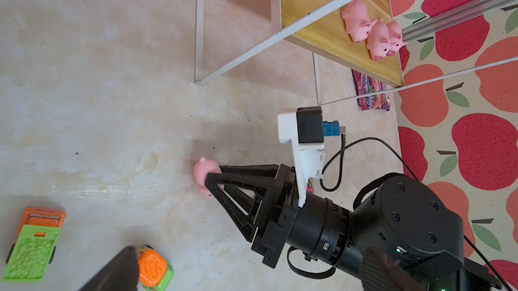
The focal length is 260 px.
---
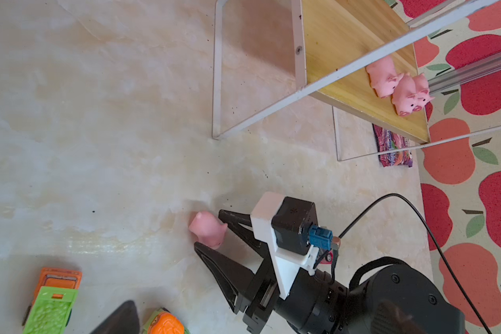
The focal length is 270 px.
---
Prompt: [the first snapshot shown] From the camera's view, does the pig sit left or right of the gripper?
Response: right

